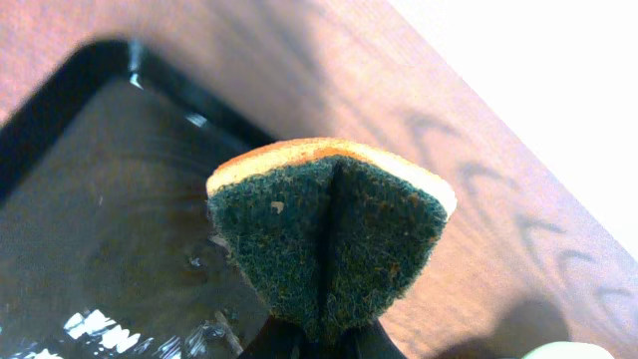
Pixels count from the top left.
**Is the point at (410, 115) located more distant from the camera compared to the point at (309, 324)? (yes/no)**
Yes

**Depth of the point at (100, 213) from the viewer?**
Roughly 0.186 m

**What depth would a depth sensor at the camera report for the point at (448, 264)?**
Roughly 0.318 m

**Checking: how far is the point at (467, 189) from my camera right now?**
Roughly 0.341 m

